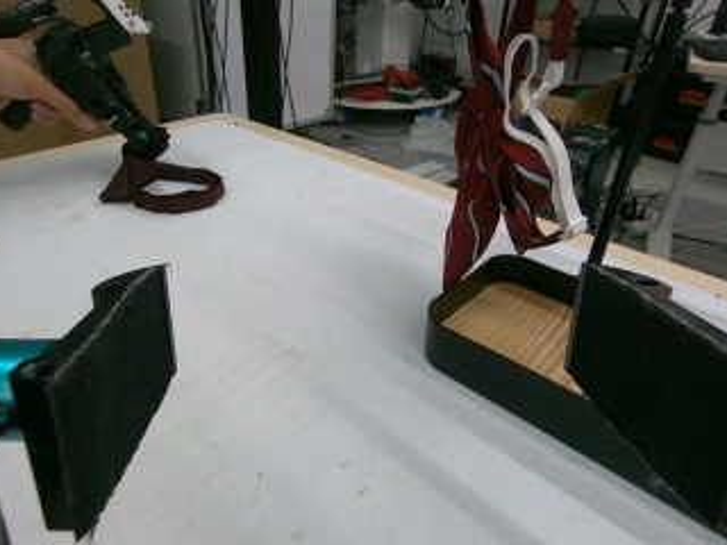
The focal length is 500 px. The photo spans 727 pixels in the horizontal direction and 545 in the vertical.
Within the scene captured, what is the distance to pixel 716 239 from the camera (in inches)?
72.13

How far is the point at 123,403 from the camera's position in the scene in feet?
0.243

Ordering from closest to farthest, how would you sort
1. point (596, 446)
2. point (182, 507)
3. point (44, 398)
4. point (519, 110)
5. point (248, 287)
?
point (44, 398) → point (182, 507) → point (596, 446) → point (519, 110) → point (248, 287)

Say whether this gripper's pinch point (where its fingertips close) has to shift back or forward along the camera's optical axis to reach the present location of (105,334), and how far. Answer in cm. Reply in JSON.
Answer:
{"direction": "back", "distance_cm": 4.4}

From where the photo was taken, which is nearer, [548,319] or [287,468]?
[287,468]

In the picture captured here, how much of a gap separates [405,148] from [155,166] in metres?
2.187

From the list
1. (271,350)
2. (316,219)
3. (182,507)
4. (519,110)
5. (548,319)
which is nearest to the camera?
(182,507)

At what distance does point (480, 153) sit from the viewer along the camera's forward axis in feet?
0.927

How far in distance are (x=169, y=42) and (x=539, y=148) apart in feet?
7.577

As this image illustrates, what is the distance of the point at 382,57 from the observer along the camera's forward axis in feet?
9.952

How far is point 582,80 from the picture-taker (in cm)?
294.9

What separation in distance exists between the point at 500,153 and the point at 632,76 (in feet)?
8.892

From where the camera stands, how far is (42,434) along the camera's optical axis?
2.25 inches

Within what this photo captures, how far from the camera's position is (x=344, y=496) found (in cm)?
20.8

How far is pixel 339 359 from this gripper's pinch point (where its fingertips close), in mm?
171

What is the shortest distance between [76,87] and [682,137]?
278.8 centimetres

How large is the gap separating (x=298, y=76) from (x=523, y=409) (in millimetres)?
2432

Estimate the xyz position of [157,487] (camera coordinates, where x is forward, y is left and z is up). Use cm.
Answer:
(20.4, 8.8, -9.2)

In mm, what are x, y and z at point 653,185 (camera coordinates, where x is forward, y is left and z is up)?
(2308, -1279, 390)

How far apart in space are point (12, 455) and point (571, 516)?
245 mm

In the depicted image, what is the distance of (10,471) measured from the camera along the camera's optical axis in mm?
204

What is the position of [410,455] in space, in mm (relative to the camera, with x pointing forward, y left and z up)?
(228, -21, -84)

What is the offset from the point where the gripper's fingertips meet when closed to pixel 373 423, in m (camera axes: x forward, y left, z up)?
(0.129, -0.006, -0.067)

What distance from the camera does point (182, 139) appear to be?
1.950ft

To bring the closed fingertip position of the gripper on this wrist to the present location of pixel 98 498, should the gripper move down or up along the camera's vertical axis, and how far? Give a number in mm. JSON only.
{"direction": "down", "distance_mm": 26}

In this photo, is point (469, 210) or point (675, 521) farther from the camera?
point (469, 210)
